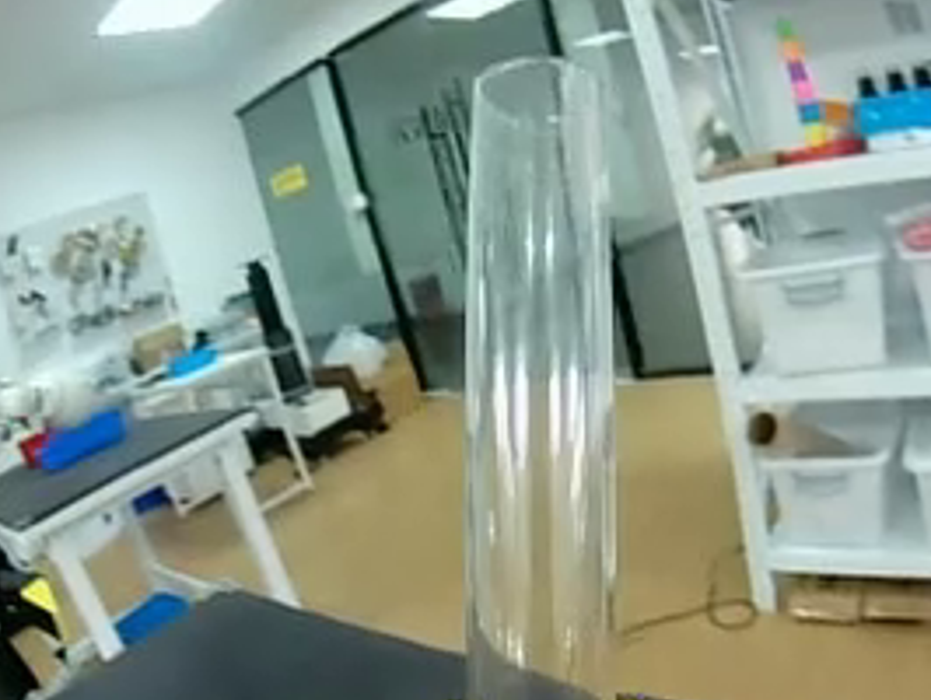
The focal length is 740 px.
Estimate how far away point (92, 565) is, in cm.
311.6
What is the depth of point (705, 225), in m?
1.42
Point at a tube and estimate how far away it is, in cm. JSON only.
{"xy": [540, 362], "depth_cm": 9.6}
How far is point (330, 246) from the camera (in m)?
4.49
